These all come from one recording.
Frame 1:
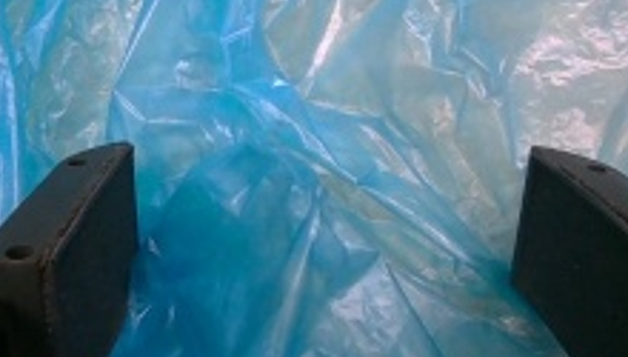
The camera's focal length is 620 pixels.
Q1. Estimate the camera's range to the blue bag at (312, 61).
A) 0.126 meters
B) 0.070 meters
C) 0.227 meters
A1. A

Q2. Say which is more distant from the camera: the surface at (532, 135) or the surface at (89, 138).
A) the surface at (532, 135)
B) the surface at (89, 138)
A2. A

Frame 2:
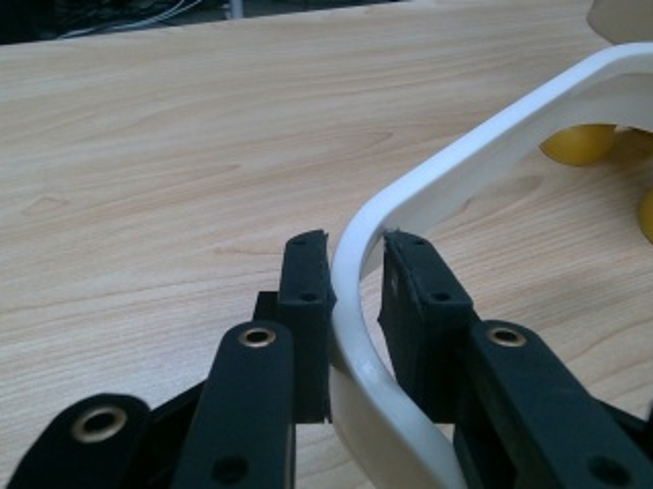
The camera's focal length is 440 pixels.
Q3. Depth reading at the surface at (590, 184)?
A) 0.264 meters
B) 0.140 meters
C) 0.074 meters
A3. A

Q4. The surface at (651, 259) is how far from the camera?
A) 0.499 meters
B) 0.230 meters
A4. B

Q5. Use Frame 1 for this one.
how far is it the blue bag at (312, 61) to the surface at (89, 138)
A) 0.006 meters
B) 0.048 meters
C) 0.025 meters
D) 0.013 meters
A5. B

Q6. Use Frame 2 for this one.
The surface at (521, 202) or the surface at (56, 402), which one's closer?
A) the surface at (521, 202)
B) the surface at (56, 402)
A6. B

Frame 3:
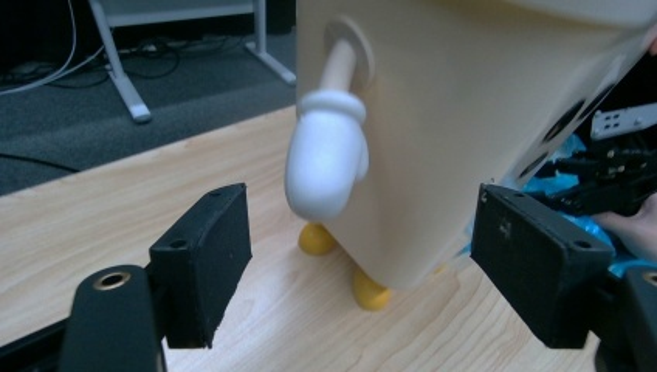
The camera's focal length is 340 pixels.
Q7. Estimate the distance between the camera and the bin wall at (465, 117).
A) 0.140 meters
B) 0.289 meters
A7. A

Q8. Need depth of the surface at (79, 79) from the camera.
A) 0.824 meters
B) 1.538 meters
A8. B

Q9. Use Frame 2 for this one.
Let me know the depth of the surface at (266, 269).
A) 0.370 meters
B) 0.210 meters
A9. B

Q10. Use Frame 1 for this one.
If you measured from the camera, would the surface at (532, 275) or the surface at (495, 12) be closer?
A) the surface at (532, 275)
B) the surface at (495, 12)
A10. A

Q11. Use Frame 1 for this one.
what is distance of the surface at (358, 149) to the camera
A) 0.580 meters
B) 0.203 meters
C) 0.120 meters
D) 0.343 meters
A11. C

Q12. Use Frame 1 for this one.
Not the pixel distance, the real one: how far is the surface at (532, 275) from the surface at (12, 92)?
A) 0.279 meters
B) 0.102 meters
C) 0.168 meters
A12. B

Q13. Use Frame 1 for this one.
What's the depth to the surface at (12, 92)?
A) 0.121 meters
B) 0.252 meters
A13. A

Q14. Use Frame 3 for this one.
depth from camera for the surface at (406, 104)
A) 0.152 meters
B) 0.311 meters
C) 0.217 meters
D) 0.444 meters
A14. A

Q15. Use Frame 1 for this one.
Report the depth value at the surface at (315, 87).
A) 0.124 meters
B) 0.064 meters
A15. A

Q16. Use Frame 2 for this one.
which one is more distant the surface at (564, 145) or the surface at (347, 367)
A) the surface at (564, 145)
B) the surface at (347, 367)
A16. A

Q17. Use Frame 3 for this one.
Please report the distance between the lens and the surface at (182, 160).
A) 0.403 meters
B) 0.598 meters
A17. A

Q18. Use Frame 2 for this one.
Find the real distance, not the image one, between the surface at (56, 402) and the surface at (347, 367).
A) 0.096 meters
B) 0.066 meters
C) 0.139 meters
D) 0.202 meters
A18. C

